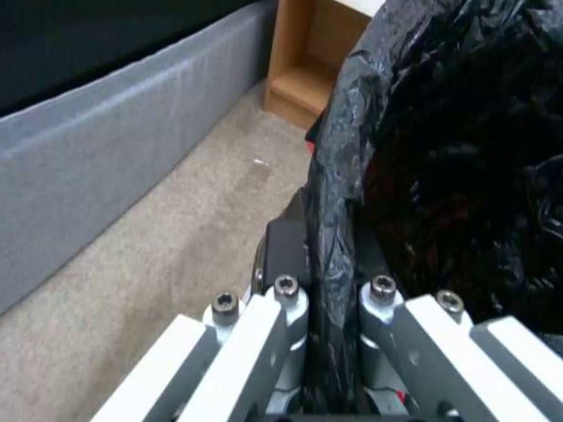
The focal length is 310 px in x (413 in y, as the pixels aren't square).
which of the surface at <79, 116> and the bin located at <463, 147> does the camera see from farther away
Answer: The surface at <79, 116>
